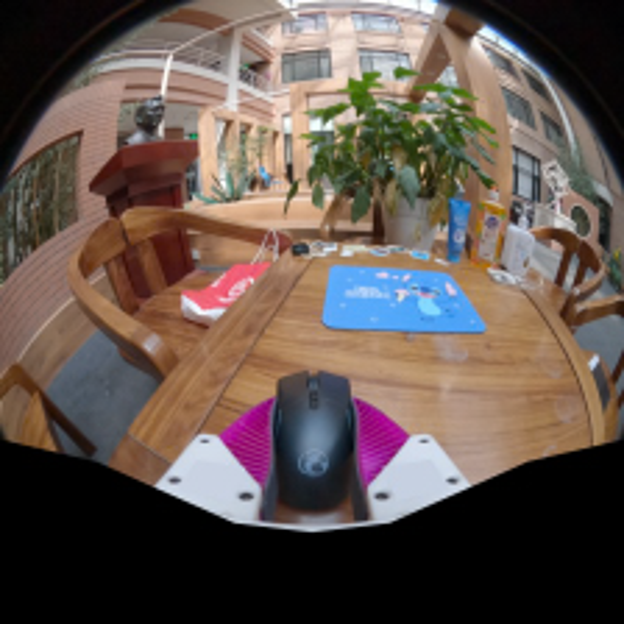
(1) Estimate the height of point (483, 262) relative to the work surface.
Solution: 1.9 centimetres.
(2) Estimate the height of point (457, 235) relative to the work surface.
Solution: 7.1 centimetres.
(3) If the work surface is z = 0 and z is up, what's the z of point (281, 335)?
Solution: 0.0 centimetres.
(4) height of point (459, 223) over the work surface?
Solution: 10.2 centimetres.
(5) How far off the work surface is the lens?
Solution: 20.0 centimetres.
